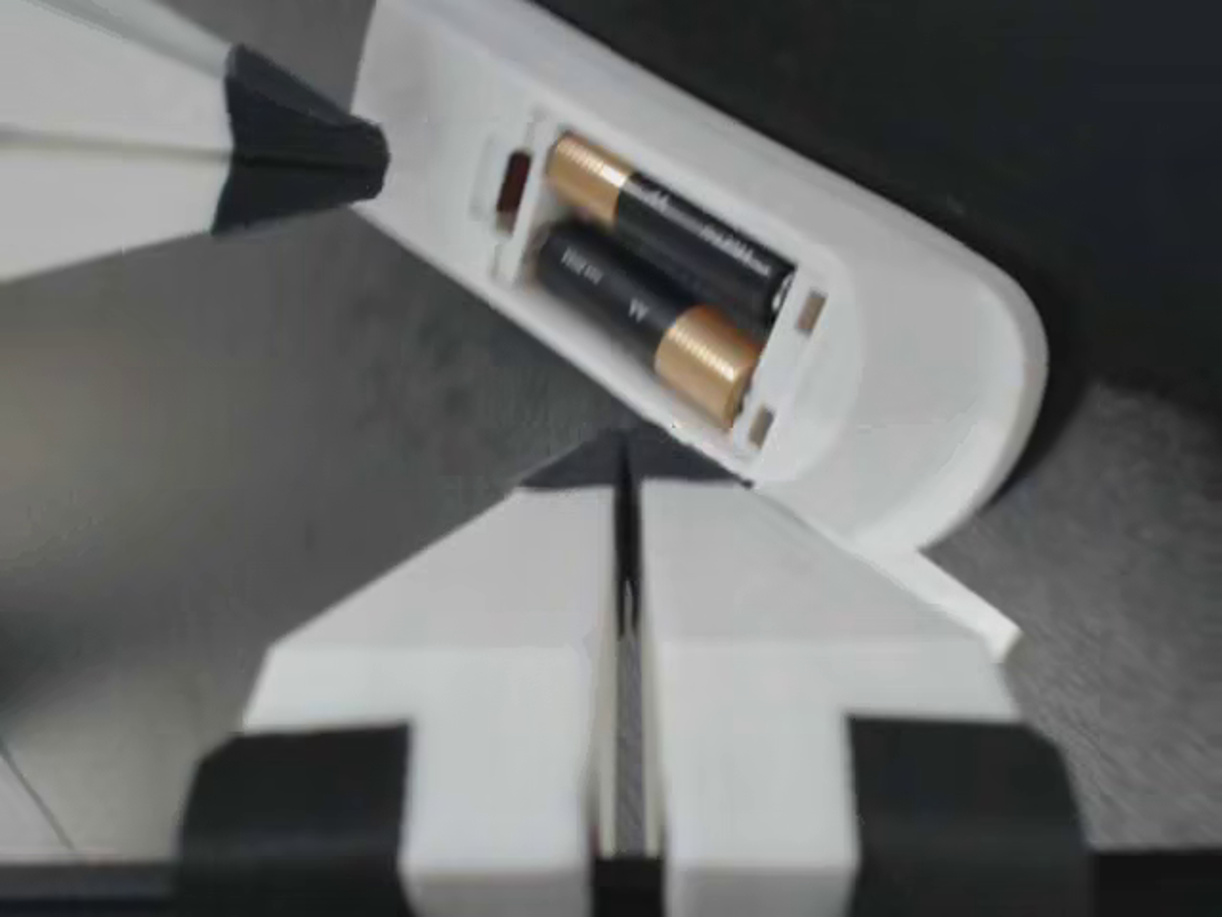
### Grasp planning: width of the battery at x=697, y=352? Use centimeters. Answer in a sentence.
The real width of the battery at x=697, y=352 is roughly 1.2 centimeters.

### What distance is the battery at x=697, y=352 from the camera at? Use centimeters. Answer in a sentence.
The battery at x=697, y=352 lies at roughly 18.4 centimeters from the camera.

